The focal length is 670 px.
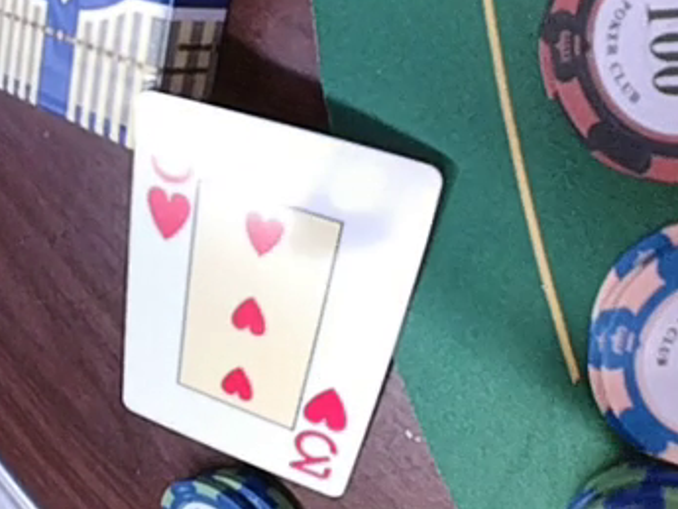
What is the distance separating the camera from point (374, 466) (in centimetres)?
15.1

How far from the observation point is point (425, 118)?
121 mm

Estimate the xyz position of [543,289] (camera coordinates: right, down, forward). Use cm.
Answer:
(3.7, 0.7, 11.8)

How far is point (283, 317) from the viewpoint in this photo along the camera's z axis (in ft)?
0.47

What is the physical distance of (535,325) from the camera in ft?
0.40

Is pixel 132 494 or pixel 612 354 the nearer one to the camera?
pixel 612 354

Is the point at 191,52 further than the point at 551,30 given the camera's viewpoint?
Yes

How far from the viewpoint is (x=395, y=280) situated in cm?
13.0

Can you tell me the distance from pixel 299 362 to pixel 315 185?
0.136 ft

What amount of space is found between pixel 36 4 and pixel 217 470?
132 mm

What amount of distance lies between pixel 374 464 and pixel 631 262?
77 mm

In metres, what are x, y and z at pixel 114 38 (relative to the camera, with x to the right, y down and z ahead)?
(-0.047, -0.046, 0.130)

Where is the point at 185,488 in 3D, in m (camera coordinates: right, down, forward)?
(-0.041, 0.065, 0.173)

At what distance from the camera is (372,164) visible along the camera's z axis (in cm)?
12.2

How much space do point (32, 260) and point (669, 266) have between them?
0.18 metres

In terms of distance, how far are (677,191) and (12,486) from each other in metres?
0.27

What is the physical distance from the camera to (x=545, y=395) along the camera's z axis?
4.87 inches

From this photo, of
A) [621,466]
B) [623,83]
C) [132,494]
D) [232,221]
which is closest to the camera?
[623,83]

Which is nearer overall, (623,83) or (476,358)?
(623,83)

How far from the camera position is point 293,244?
134mm

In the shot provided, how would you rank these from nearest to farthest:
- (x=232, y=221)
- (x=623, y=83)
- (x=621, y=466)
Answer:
(x=623, y=83) < (x=621, y=466) < (x=232, y=221)

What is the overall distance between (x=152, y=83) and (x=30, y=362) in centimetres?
13.3

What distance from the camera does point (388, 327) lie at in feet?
0.44
